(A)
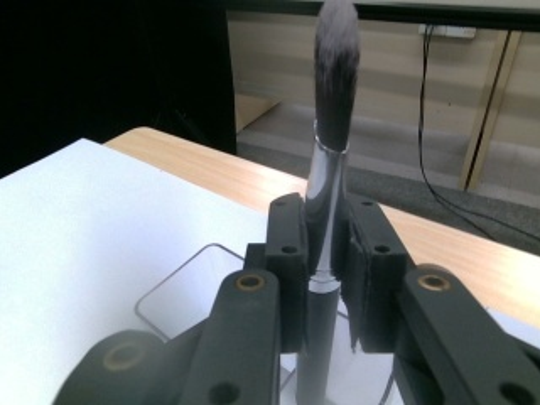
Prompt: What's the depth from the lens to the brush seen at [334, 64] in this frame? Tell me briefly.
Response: Looks like 69 mm.

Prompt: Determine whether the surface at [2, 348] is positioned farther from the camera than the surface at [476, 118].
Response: No.

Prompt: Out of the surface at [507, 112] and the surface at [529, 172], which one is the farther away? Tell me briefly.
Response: The surface at [529, 172] is further.

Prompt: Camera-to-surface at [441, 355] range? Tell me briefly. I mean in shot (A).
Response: About 52 mm from the camera.

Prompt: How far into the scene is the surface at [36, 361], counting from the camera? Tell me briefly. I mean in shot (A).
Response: Depth: 293 mm.

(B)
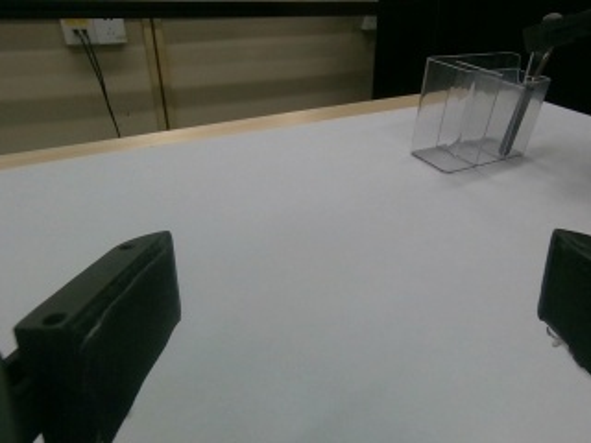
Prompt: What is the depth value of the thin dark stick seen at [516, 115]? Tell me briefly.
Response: Looks like 393 mm.

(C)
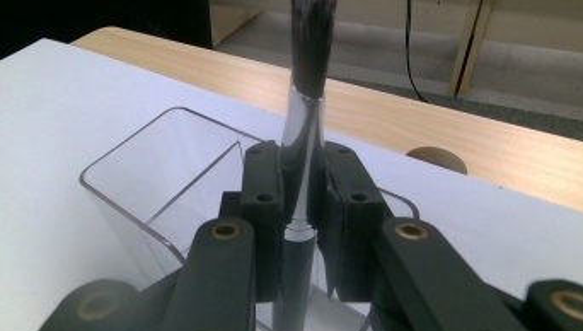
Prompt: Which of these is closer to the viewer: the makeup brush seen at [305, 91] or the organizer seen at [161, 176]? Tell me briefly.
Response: Should be the makeup brush.

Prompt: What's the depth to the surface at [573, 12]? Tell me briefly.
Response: Depth: 1104 mm.

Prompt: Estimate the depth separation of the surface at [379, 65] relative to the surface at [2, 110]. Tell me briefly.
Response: Looks like 1178 mm.

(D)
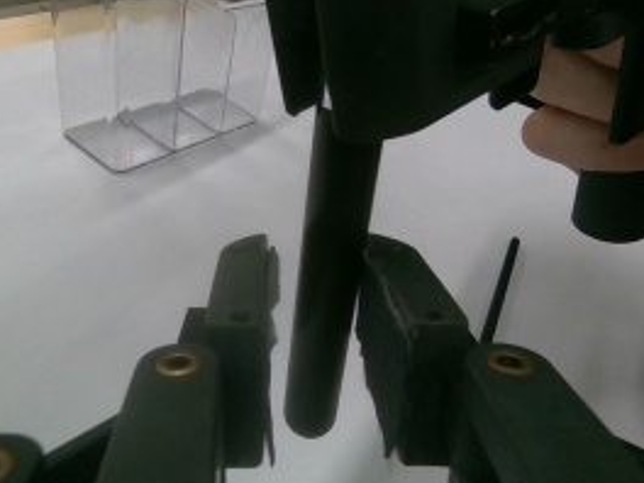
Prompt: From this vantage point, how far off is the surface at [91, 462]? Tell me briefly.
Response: It's roughly 63 mm from the lens.

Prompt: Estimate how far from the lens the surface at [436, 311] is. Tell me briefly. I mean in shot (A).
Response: Depth: 59 mm.

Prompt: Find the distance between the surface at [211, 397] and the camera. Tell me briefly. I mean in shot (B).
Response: That's 189 mm.

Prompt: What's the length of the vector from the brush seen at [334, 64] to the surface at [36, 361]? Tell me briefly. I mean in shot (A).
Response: Estimated: 332 mm.

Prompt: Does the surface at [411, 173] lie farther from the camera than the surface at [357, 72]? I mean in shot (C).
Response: No.

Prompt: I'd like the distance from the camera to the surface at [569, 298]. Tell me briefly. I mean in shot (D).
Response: It's about 312 mm away.

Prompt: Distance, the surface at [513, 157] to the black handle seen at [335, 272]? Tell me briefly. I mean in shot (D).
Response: It's about 376 mm.

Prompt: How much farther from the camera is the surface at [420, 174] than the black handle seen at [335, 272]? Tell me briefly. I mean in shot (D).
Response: Something like 287 mm.

